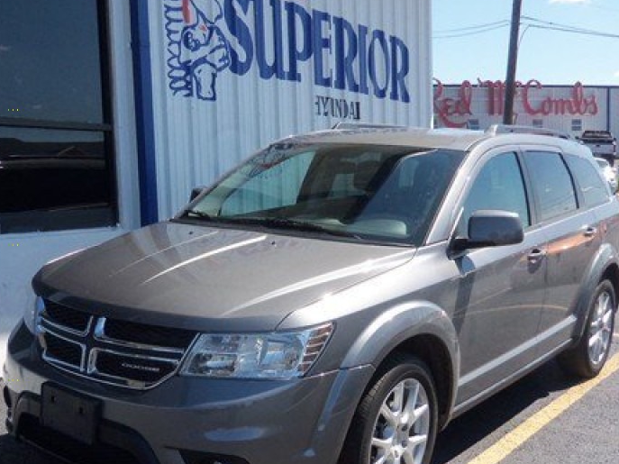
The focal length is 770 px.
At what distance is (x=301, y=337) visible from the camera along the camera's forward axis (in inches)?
115

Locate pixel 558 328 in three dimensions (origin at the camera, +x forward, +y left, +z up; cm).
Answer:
(495, -159, -62)

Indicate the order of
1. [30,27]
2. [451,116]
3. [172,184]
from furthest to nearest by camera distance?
1. [451,116]
2. [172,184]
3. [30,27]

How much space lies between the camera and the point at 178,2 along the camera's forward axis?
7030mm

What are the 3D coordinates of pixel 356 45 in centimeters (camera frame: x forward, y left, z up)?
(957, -57, 227)

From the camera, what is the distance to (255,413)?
9.22 ft

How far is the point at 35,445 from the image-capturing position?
3216mm

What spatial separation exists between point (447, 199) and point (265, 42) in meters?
4.71

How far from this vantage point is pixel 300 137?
197 inches

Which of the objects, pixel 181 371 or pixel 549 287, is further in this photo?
pixel 549 287

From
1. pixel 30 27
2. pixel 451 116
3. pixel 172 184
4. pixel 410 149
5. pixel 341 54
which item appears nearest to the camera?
pixel 410 149

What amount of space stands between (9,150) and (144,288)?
3.12m

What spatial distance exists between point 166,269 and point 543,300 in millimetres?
2432

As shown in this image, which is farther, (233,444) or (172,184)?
(172,184)

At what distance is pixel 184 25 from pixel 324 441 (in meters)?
5.05

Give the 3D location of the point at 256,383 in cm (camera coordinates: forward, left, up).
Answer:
(285, 20, -56)

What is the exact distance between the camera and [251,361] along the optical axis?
9.44 feet

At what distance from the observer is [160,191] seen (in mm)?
6834

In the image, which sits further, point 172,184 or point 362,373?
point 172,184

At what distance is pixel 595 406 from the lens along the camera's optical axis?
5.06m

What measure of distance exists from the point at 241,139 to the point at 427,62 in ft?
14.8

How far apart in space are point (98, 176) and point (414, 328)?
3971mm

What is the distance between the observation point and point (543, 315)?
4709 mm
